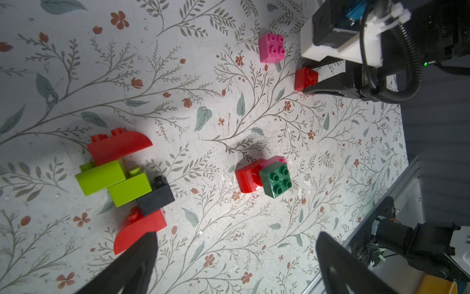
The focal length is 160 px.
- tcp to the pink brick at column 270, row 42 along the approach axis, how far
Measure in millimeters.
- 212 millimeters along the approach axis.
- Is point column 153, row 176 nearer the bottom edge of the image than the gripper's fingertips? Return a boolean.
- False.
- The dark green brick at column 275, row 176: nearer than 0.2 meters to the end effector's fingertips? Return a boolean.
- true
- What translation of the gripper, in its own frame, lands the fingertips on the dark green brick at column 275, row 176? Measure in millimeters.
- Go 49 millimeters right, 31 millimeters down and 99 millimeters forward.
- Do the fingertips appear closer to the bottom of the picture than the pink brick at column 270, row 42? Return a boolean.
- True.
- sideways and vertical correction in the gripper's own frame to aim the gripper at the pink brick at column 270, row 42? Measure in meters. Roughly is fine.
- The sideways and vertical offset from the gripper's axis to the pink brick at column 270, row 42 is 0.05 meters right and 0.11 meters up.
